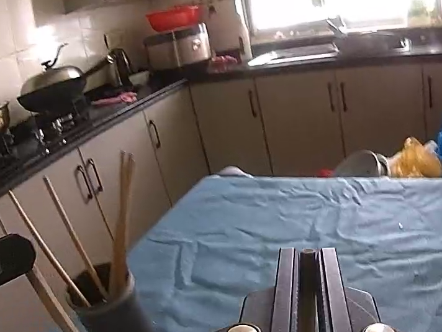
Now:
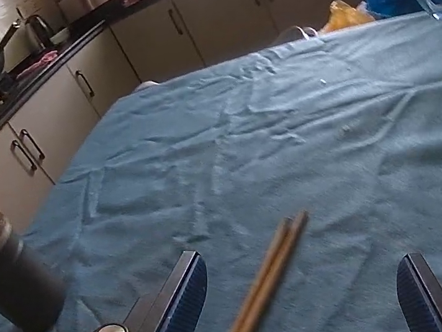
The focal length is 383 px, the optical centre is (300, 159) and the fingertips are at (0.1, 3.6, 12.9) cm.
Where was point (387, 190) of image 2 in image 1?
[440, 327]
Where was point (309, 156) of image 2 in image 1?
[385, 289]
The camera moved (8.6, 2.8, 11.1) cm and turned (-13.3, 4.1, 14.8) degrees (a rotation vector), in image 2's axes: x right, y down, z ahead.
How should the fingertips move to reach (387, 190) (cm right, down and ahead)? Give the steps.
In image 1: (440, 327)
Lens distortion: too large to triangulate
Estimated depth ≈ 29.2 cm
Right of the camera ≈ 6.8 cm
Down from the camera ≈ 2.4 cm
Offset = (right, down, depth) − fingertips = (6.8, 2.4, 29.2) − (0.1, 3.6, 12.9) = (6.7, -1.2, 16.3) cm
Would closing now pinch that exact spot? no
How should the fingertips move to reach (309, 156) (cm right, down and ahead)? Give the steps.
In image 1: (385, 289)
Lens distortion: too large to triangulate
Estimated depth ≈ 35.4 cm
Right of the camera = (x − centre x) × depth / focal length = (309 − 300) × 35.4 / 383 = 0.8 cm
Down from the camera = (y − centre y) × depth / focal length = (156 − 159) × 35.4 / 383 = -0.3 cm
Offset = (right, down, depth) − fingertips = (0.8, -0.3, 35.4) − (0.1, 3.6, 12.9) = (0.7, -3.9, 22.5) cm
Would closing now pinch that exact spot? no
